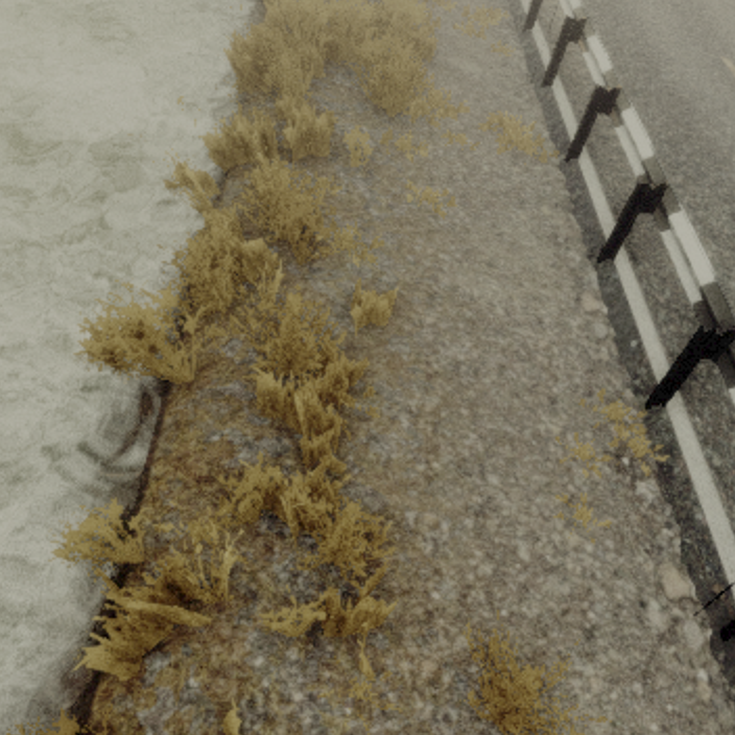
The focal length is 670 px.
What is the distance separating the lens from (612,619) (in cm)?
382

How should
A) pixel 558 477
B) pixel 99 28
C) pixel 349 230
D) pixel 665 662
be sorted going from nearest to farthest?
pixel 665 662, pixel 558 477, pixel 349 230, pixel 99 28

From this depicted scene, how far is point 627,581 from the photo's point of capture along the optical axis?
4.05 m

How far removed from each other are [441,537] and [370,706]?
117 cm

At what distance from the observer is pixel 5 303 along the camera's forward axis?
5.56 m

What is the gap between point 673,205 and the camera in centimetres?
607

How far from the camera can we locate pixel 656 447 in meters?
4.85

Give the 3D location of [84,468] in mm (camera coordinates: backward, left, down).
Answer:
(-4458, 1788, 685)

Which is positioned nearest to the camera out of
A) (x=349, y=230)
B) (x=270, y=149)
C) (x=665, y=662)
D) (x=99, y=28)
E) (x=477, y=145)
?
(x=665, y=662)

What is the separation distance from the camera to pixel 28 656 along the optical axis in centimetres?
353

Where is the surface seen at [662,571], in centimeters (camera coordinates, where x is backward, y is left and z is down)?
(-414, -199, 136)

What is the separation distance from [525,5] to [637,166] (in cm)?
623

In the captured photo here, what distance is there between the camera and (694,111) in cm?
989

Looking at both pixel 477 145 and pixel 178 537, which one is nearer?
pixel 178 537

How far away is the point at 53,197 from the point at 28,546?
3697mm

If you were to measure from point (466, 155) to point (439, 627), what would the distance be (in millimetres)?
5794

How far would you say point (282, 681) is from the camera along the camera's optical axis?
3260mm

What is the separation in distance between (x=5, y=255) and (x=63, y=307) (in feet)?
2.58

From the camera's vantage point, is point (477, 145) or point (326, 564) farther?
point (477, 145)

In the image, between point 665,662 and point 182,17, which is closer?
point 665,662

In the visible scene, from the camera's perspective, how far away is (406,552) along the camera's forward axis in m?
3.94

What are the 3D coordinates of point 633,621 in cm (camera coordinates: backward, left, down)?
(-384, -167, 159)

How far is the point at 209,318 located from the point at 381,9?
20.1 ft
